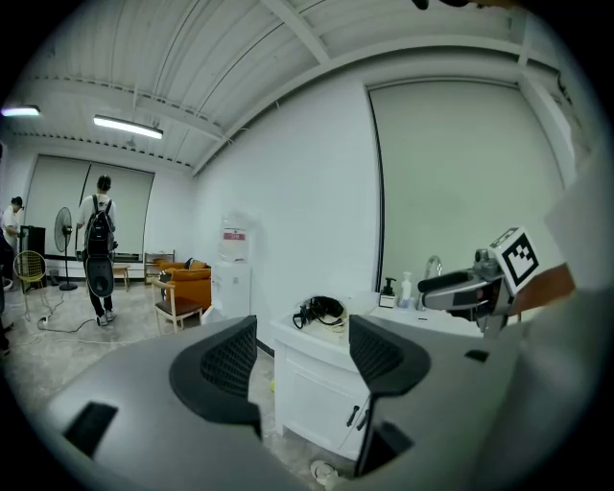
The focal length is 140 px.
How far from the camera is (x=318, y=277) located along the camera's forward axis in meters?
0.930

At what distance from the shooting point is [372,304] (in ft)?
2.109

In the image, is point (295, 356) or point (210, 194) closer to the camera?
point (295, 356)

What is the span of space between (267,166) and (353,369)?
5.292 ft

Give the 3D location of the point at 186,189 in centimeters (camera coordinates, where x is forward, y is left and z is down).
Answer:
(302.0, 315.7, -147.8)

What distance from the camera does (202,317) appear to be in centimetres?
102.5

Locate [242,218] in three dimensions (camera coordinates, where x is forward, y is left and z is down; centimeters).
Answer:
(129.9, 61.5, -26.1)

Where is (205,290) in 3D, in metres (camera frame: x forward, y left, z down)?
(1.582, 1.284, 0.567)

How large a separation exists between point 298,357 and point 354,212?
0.758 meters

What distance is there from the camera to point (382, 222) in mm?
854

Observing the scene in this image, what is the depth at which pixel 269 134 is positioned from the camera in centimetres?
139.4

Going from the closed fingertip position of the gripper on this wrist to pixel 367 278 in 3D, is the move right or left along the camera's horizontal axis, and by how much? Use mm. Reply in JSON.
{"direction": "right", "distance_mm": 326}

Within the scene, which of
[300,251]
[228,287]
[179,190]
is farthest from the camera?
[179,190]

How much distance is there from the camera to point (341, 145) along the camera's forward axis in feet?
2.895

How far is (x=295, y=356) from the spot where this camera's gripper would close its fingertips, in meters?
0.429

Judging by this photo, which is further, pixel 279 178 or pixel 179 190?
pixel 179 190

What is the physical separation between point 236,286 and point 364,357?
1367 mm

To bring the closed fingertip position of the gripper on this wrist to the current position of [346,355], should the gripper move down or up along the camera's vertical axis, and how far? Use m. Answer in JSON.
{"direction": "down", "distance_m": 0.210}

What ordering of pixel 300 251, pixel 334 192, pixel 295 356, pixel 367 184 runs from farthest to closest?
pixel 300 251 → pixel 334 192 → pixel 367 184 → pixel 295 356

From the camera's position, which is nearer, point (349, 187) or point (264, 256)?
point (349, 187)

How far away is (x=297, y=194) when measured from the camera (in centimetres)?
107.4

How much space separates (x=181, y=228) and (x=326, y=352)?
4.282 metres

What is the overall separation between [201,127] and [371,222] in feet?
9.064

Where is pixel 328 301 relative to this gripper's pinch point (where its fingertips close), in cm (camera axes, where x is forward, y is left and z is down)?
(41.4, -7.3, 15.9)

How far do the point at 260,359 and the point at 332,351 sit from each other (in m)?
1.238

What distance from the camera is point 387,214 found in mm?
845

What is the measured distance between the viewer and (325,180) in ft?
3.085
